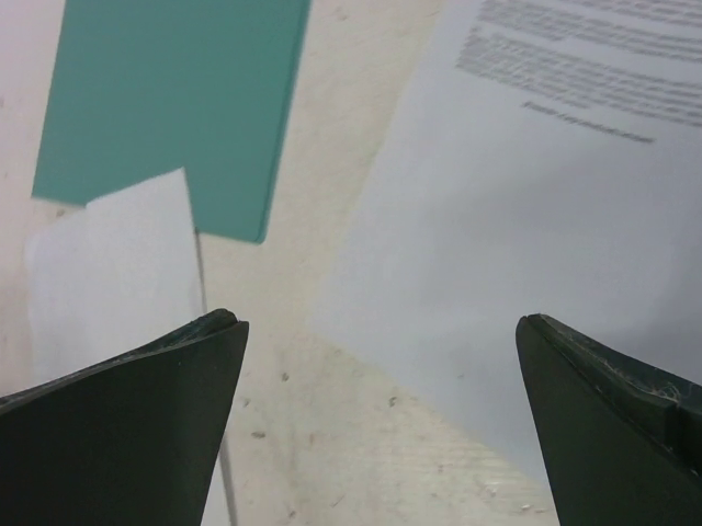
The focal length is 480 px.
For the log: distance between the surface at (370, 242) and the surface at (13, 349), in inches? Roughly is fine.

15 in

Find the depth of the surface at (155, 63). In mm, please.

The surface at (155, 63) sits about 390 mm away.

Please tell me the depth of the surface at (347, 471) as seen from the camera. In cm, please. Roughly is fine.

Looks like 29 cm.

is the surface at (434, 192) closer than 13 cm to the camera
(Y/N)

N

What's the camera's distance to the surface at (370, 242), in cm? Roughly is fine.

Its depth is about 29 cm.

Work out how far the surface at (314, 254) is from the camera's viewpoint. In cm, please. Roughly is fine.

The camera is 31 cm from the surface at (314, 254).

